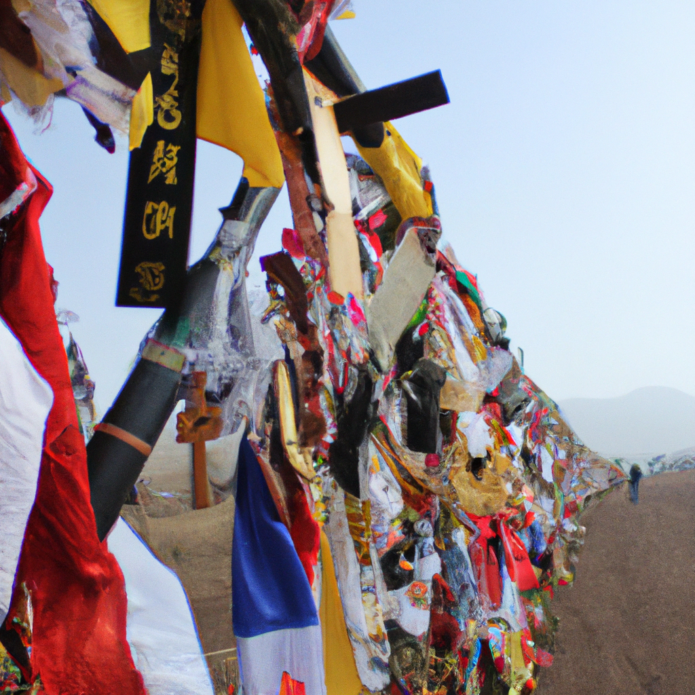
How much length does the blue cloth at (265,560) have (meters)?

0.41 m

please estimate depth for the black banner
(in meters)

1.99 m

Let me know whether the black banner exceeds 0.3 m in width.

No

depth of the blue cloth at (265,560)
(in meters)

2.06 m

